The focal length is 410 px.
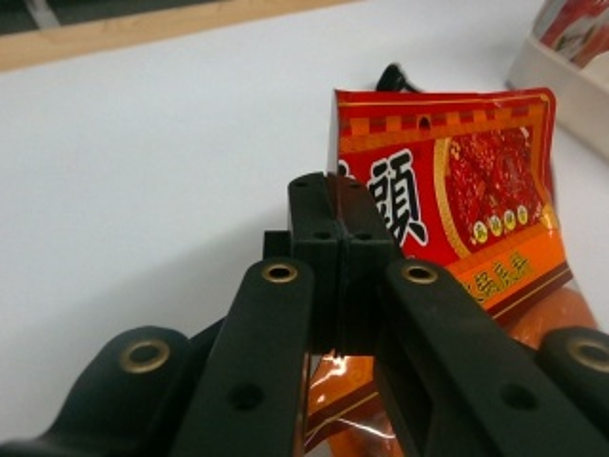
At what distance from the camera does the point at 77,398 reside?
50 mm

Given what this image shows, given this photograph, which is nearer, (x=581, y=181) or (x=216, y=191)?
(x=216, y=191)

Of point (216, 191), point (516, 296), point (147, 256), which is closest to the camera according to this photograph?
point (516, 296)

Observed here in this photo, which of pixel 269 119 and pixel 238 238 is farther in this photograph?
pixel 269 119

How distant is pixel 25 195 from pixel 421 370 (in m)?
0.244

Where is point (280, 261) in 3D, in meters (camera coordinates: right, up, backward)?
(-0.005, -0.007, -0.081)

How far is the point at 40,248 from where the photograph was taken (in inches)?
8.24

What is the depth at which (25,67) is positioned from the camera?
0.305 meters

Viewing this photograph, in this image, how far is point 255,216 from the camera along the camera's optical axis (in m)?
0.253

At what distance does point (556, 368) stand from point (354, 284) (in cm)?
3.8

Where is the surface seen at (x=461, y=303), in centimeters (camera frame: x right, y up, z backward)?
(2.6, -1.2, -6.8)

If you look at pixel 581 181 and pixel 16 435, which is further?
pixel 581 181

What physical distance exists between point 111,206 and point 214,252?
6.6 cm

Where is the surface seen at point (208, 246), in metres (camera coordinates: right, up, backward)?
(-0.055, -0.010, -0.232)

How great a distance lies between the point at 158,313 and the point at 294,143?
157mm

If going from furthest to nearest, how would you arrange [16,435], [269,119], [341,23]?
[341,23] > [269,119] > [16,435]

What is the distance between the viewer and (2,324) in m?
0.183

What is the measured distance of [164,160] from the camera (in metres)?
0.264

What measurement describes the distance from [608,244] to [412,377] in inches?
12.34

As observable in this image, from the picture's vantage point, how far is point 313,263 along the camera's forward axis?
8.7 cm

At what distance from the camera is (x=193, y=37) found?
0.360m

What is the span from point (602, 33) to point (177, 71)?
1.227 ft

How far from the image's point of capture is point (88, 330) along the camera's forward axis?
190 millimetres
